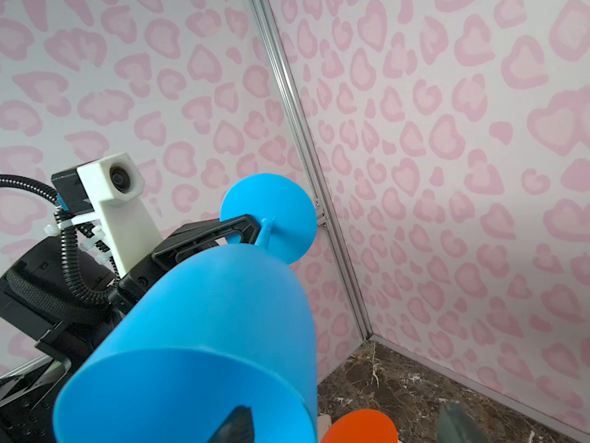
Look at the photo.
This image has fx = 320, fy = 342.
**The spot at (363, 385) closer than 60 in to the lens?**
yes

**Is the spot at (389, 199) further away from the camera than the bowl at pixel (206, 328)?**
yes

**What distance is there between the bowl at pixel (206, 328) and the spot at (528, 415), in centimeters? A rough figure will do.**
About 71 cm.

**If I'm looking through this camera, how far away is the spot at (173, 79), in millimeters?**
748 mm or so.

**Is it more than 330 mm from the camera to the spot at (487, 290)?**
yes

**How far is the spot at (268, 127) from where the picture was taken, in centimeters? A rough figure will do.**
That's 84 cm.

